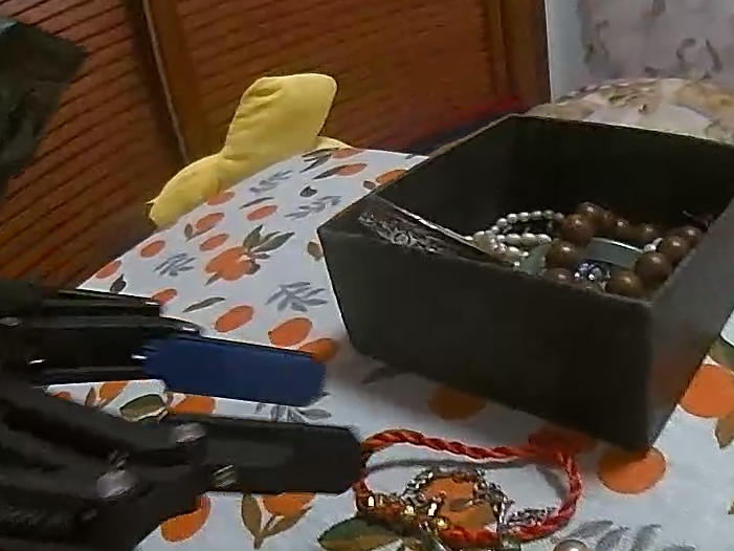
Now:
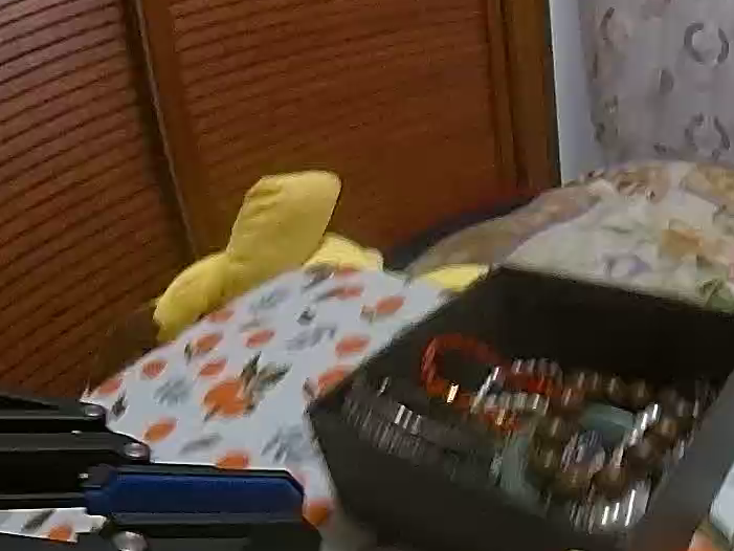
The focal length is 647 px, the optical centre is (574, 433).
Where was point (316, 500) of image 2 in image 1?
[322, 339]
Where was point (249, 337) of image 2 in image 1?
[251, 213]
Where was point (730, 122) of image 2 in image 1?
[722, 45]
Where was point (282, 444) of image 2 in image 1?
[286, 296]
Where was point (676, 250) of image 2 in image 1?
hidden
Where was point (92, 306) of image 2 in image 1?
[84, 222]
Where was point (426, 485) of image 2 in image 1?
[443, 283]
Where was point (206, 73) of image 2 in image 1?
out of view
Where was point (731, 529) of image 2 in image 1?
out of view
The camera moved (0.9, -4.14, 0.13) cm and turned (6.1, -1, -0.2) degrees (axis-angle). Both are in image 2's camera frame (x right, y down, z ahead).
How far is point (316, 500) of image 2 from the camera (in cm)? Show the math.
Match in image 1: (322, 339)
Lens distortion: too large to triangulate
Estimated depth ~ 26.0 cm
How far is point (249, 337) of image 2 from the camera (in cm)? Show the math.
Match in image 1: (251, 213)
Lens distortion: too large to triangulate
Estimated depth ~ 38.1 cm
